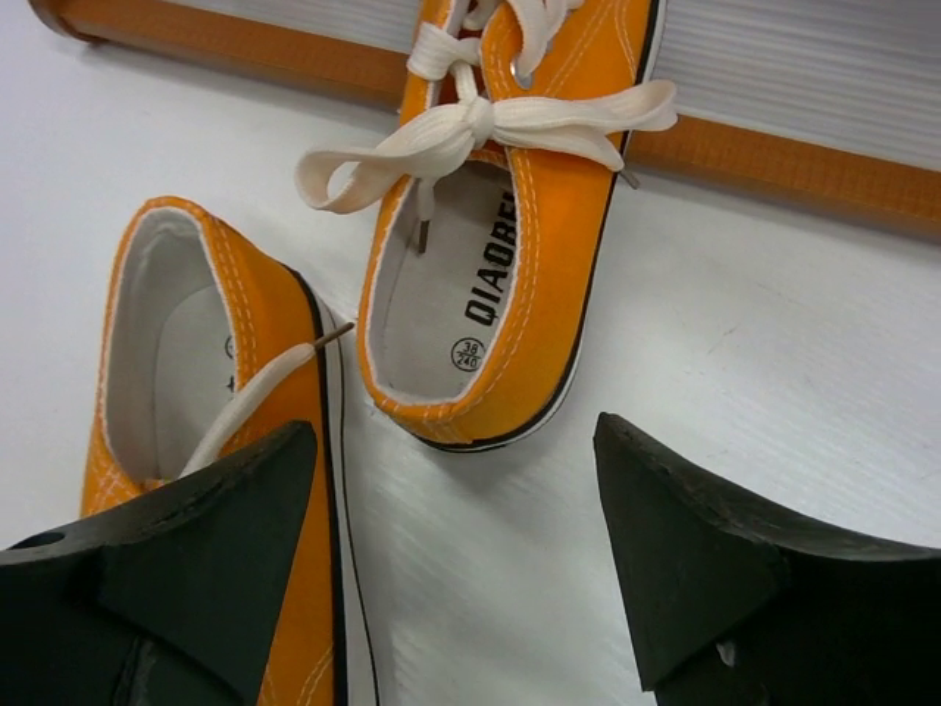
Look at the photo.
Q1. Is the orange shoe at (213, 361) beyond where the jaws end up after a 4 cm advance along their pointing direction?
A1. yes

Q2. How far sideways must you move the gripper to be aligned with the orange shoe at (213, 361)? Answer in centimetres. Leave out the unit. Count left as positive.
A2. 8.8

